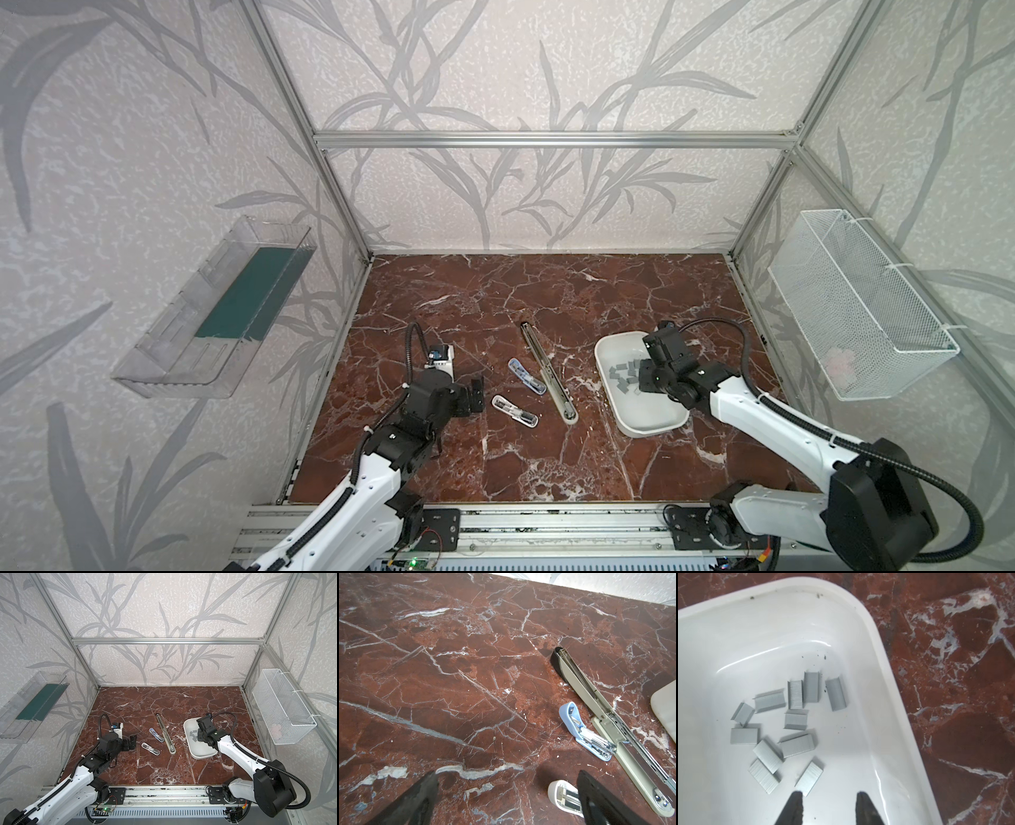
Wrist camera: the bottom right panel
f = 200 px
For the white tray located at (x=796, y=582), give the up-or-down offset from the gripper's boresight in the wrist image. Report lengths in cm. Tell me briefly. Answer: 8.6 centimeters up in the tool frame.
What's the forward offset of the white tray located at (x=796, y=582) from the fingertips along the tool axis (cm)? Tell me briefly. Answer: About 8.0 centimeters.
By how much, and which way, is the white tray located at (x=796, y=582) off to the side of the gripper (cm)? Tell me briefly. Answer: Should be 1.8 centimeters left.
